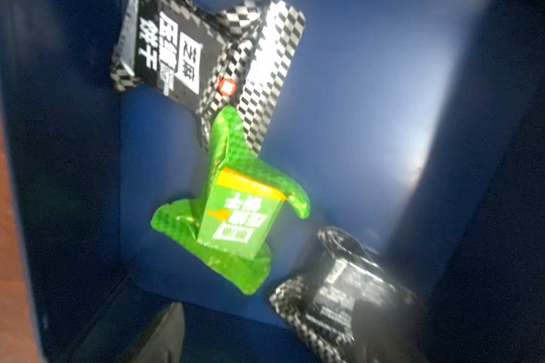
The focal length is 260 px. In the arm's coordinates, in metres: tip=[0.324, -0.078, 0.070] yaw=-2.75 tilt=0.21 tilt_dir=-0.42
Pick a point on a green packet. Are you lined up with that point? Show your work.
Green packet: pixel (220, 224)
Going straight down, the gripper lands at: (284, 228)
Gap right in the picture ≈ -0.029 m
Gap up in the picture ≈ 0.014 m
Picture right, in the arm's axes = (cos(yaw), sin(yaw)) = (cos(-2.75), sin(-2.75)) = (-0.924, -0.382)
Picture up, in the arm's axes = (-sin(yaw), cos(yaw)) = (0.382, -0.924)
Move = gap right × picture right + gap up × picture up = -0.029 × (-0.924, -0.382) + 0.014 × (0.382, -0.924) = (0.032, -0.002) m
Goal = tip + move = (0.324, -0.078) + (0.032, -0.002) = (0.356, -0.080) m
Length of the move = √(0.032² + (-0.002)²) = 0.032 m
Lined up (within 0.02 m)? 0.032 ≥ 0.02, so no
